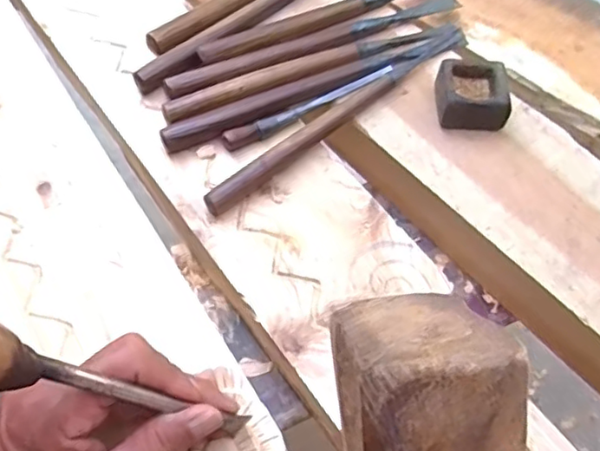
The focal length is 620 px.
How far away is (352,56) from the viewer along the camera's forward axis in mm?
486

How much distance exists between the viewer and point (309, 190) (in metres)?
0.439

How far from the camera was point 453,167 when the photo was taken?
0.442 meters

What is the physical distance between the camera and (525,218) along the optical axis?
41.8 cm

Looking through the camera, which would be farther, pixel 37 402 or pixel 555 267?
pixel 555 267

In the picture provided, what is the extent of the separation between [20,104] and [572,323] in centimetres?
42.6

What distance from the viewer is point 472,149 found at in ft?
1.484

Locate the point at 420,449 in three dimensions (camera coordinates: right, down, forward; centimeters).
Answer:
(3.1, 5.8, 15.9)

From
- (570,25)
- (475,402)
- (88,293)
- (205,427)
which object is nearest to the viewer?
(475,402)

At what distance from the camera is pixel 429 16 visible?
52.4 cm

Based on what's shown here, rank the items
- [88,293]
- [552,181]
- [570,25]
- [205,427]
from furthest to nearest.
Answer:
[570,25], [552,181], [88,293], [205,427]

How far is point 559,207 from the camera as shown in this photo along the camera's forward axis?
42.3 centimetres

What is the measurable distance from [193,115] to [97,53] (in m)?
0.119

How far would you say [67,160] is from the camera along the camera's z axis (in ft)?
1.455

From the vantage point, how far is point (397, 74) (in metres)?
0.482

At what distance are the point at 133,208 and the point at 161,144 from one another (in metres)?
0.054

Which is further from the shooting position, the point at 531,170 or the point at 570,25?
the point at 570,25

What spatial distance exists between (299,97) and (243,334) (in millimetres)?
180

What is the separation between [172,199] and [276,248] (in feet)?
0.264

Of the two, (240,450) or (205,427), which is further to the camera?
(240,450)

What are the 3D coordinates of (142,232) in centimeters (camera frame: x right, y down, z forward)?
(-10.9, 0.5, 42.6)

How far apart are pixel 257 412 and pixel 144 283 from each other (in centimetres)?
11.9

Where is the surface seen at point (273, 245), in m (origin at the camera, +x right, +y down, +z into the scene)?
(-0.018, 0.013, 0.418)
